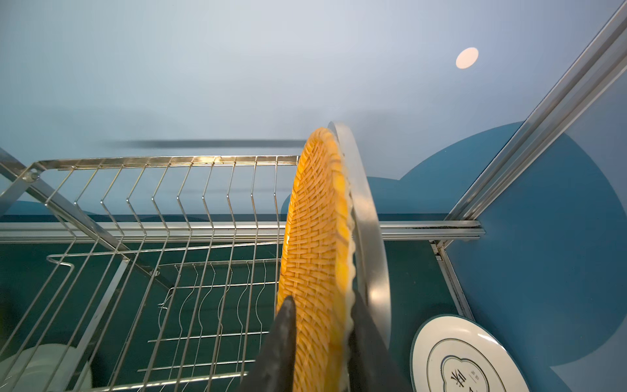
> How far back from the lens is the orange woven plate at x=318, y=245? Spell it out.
fourteen centimetres
